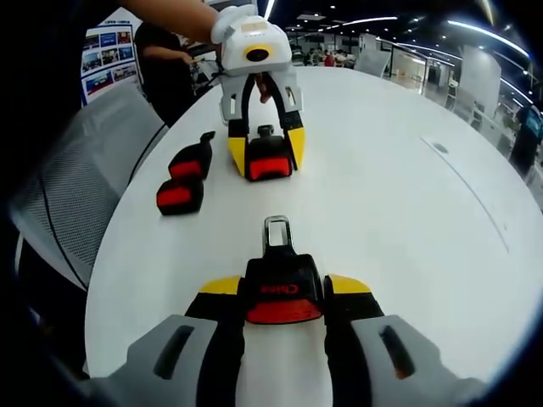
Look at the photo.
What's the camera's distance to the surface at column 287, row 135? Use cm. It's roughly 20.7 cm from the lens.
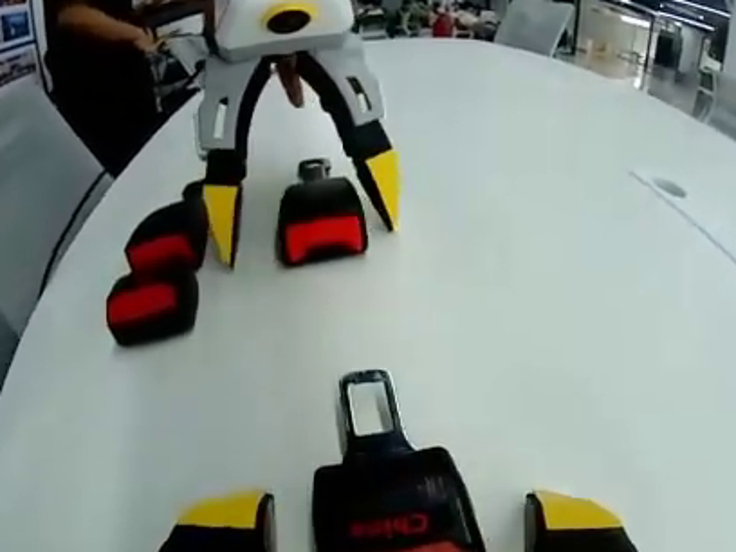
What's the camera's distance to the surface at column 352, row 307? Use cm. It's roughly 20.6 cm from the lens.
